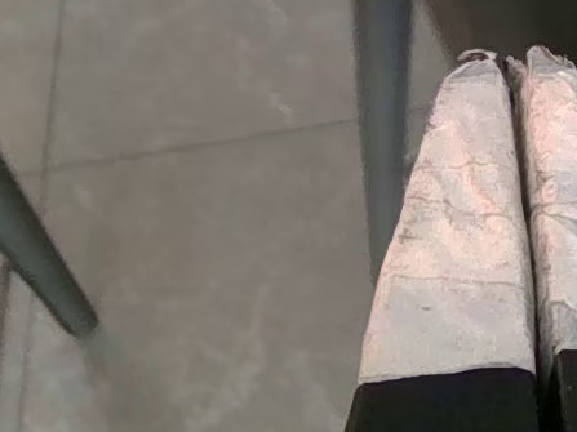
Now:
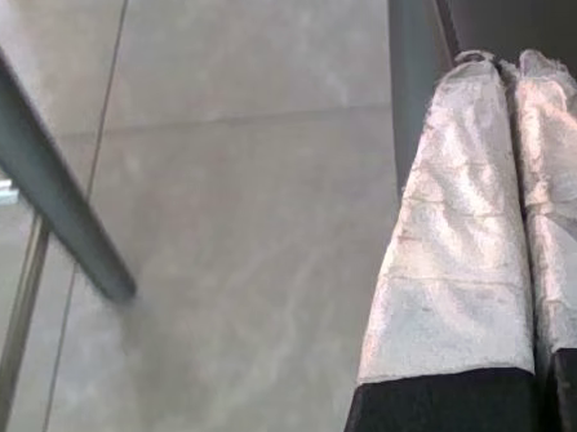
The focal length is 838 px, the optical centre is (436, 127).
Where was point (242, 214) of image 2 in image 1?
[198, 239]
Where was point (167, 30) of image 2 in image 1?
[104, 63]
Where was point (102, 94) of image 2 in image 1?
[44, 131]
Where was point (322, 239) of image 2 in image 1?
[280, 257]
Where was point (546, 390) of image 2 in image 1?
on the gripper
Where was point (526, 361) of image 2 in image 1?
on the gripper
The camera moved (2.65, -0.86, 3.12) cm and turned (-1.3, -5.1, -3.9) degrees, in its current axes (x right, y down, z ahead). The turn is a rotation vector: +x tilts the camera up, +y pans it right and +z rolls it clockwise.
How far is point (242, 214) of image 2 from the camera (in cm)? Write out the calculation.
In image 1: (198, 239)
Lens distortion: small
Corrected for the turn = (198, 239) rotated by (1.3, 5.1, 3.9) degrees = (271, 204)
Parallax in x = 271 − 242 = 29 px
Pixels from centre = 271 − 436 = -165 px
Depth = (focal length × move right − pixels from centre × move ahead) / parallax = (838 × 2.65 − (-165) × 3.12) / 29 = (2220.7 − (-514.8)) / 29 = 2735.5 / 29 = 94.3 cm
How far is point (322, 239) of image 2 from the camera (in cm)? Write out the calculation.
In image 1: (280, 257)
Lens distortion: small
Corrected for the turn = (280, 257) rotated by (1.3, 5.1, 3.9) degrees = (349, 228)
Parallax in x = 349 − 322 = 27 px
Pixels from centre = 349 − 436 = -87 px
Depth = (focal length × move right − pixels from centre × move ahead) / parallax = (838 × 2.65 − (-87) × 3.12) / 27 = (2220.7 − (-271.44)) / 27 = 2492.14 / 27 = 92.3 cm
